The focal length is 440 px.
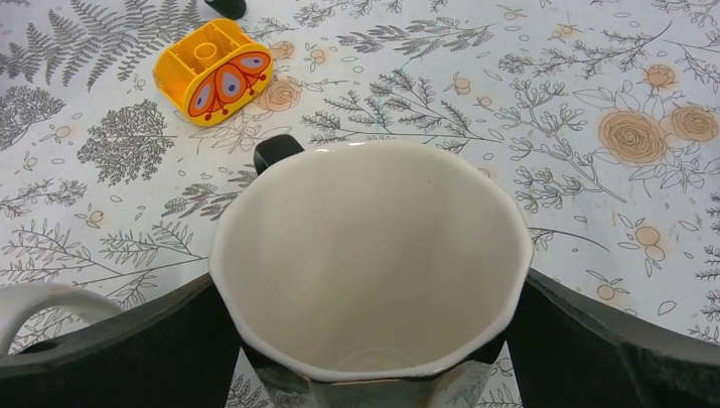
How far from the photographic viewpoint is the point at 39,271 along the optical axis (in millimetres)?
239

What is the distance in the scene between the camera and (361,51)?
30.0 cm

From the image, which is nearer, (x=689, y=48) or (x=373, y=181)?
(x=373, y=181)

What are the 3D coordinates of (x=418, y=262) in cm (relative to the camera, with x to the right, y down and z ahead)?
(2.0, 2.0, 14.6)

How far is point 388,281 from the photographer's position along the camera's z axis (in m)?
0.153

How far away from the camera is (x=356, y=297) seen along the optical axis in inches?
6.14

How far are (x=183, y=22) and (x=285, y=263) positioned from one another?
0.264 meters

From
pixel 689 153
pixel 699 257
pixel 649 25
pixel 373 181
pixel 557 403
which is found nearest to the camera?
pixel 557 403

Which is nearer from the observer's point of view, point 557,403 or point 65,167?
point 557,403

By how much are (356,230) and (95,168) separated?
0.205 meters

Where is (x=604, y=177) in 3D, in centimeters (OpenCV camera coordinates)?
(14.1, -1.5, 24.5)

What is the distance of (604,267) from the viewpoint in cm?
22.1

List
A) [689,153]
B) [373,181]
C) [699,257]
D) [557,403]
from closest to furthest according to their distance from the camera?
[557,403]
[373,181]
[699,257]
[689,153]

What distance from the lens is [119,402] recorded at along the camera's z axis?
7.5 cm

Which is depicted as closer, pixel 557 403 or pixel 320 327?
pixel 557 403

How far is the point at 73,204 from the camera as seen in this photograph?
0.258m

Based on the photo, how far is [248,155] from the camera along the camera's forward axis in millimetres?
266

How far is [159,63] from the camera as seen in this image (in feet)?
0.827

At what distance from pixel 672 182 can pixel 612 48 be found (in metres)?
0.105

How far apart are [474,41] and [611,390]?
269 mm

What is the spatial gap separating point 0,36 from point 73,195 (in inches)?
6.49

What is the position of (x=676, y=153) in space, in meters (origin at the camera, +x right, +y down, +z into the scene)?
(0.187, -0.030, 0.250)

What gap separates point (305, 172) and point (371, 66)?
0.598ft
